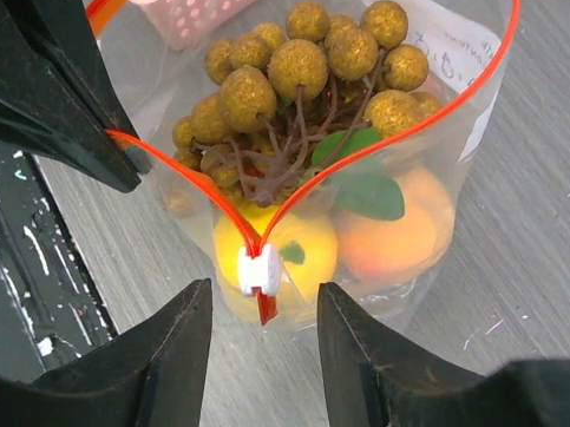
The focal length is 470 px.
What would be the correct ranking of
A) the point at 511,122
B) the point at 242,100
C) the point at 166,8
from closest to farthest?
the point at 242,100, the point at 166,8, the point at 511,122

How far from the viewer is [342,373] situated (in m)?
0.096

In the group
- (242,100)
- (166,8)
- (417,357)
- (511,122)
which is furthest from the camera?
(511,122)

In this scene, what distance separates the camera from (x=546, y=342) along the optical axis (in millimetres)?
358

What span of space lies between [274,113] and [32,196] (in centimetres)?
29.5

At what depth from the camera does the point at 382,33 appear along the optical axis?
0.213m

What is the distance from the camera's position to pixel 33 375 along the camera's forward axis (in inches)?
14.52

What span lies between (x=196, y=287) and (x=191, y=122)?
134mm

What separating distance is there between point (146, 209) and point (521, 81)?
34.3cm

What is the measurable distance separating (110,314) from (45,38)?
0.977 feet

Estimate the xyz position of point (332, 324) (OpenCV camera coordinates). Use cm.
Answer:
(1.1, 2.7, 11.1)

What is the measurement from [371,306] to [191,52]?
11.03 inches

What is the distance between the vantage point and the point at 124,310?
38.1 cm

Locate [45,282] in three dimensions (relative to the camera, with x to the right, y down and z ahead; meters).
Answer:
(-0.207, 0.060, 0.389)

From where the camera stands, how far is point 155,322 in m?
0.104

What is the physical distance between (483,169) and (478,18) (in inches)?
5.64

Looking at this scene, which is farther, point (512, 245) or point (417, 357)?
point (512, 245)

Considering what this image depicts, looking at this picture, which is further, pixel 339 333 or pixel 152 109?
pixel 152 109

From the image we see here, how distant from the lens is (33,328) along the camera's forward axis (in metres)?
0.379

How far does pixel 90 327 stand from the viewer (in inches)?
14.90

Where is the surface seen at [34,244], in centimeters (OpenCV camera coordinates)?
(-22.0, 2.8, 39.8)

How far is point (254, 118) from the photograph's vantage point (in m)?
0.211

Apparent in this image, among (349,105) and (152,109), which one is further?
(152,109)
